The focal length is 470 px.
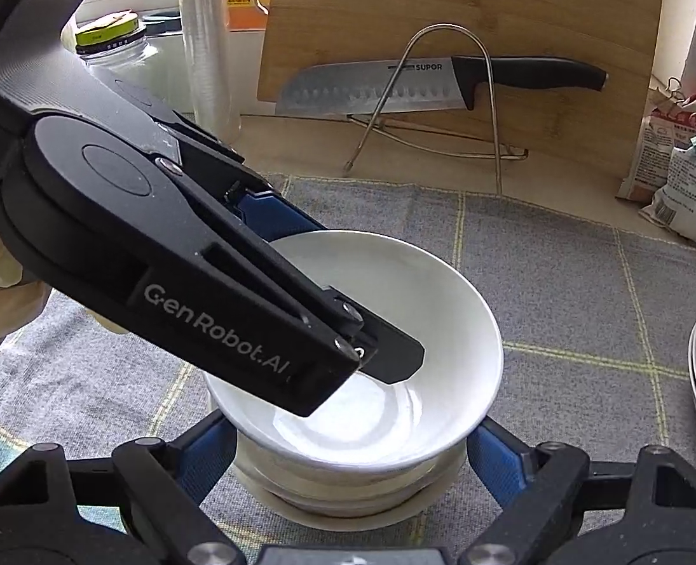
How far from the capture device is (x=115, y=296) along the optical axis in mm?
76

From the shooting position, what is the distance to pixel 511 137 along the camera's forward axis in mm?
381

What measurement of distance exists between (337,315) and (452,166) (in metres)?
0.367

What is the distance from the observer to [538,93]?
35.8 cm

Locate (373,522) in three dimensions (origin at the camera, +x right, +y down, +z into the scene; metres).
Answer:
(0.009, 0.081, 0.146)

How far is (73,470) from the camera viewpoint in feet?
0.275

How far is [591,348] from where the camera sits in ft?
0.950

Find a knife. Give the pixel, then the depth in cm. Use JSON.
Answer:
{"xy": [433, 80], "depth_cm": 37.5}

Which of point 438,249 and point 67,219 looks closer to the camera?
point 67,219

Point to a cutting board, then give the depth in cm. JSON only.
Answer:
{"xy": [465, 1], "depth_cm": 34.8}

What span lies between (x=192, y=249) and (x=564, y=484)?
8.2cm

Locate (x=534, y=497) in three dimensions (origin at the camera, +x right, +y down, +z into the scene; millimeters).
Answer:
(33, 37, 72)

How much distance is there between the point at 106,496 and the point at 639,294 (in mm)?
376

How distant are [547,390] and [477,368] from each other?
0.462ft

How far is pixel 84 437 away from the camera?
0.784 feet

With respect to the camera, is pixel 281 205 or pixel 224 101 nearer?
pixel 281 205

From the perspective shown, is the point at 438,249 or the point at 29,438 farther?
the point at 438,249

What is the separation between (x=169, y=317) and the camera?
8.1 centimetres

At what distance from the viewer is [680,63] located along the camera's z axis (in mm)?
376

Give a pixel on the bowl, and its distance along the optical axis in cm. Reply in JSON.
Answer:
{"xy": [433, 331], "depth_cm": 18.1}
